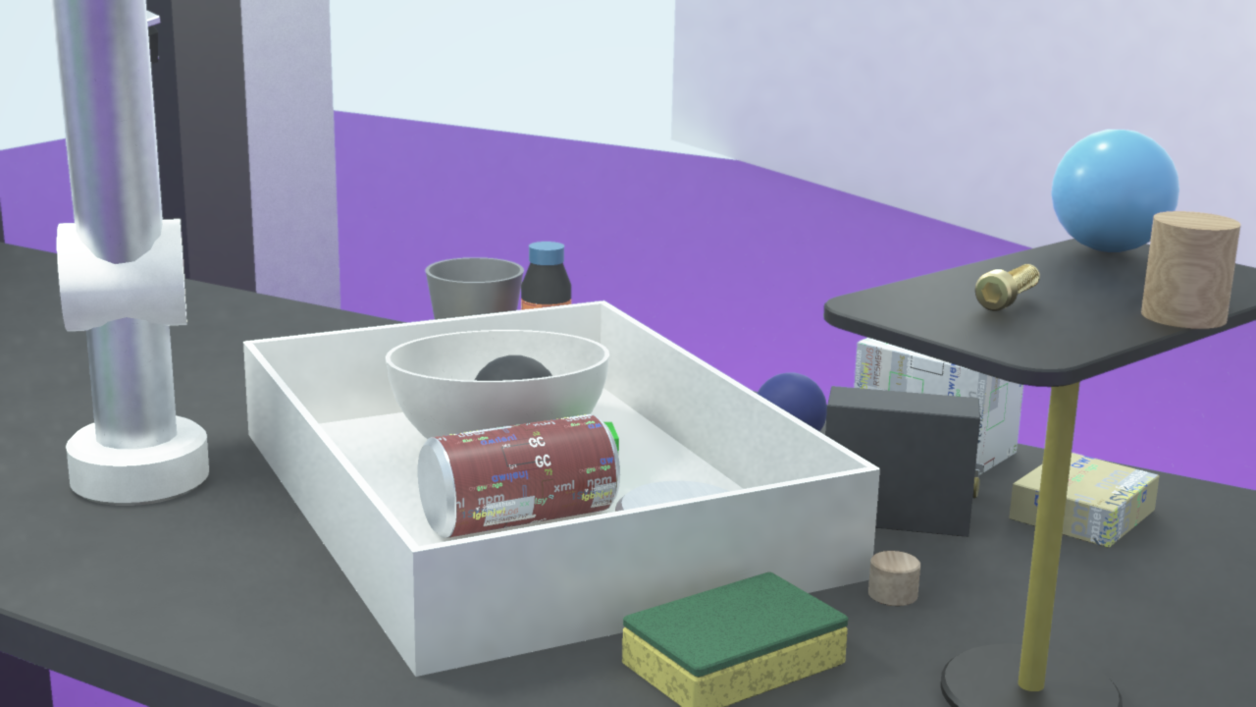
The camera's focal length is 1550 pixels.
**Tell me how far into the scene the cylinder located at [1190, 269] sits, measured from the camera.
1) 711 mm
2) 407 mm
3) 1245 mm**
1

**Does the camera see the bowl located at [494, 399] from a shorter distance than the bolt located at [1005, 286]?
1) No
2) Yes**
1

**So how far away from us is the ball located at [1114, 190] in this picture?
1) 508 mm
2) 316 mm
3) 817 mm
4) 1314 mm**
3

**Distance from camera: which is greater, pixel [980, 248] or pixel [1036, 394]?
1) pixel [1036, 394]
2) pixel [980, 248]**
2

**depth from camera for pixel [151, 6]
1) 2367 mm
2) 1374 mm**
1

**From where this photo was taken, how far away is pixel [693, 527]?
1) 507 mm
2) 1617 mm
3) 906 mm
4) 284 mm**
3

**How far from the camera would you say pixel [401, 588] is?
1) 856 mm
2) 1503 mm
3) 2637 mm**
1

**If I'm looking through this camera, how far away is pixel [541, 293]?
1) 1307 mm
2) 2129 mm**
1

